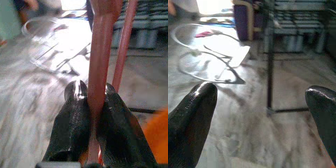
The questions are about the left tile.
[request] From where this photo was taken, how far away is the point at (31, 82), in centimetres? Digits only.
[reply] 122.2
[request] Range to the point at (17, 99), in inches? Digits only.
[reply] 42.7
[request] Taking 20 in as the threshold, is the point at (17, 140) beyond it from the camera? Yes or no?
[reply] Yes.
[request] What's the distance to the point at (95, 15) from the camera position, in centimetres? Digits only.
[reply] 6.1
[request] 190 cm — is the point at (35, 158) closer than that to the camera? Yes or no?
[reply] Yes.
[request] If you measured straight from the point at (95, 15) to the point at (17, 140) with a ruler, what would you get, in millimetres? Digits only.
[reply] 969
